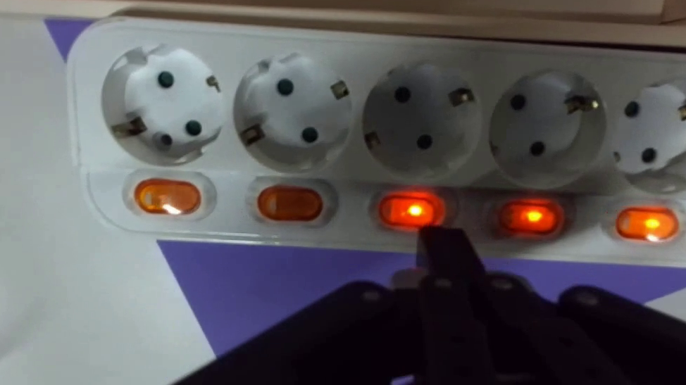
Question: Give me the direct distance from the power strip @ (484, 177) to the glowing switch @ (411, 210).
Answer: about 2.7 centimetres

Question: The glowing switch — how wide is it in reality?
Answer: about 1.3 centimetres

Question: Need to know how long the glowing switch is before moving on.
Answer: about 2.3 centimetres

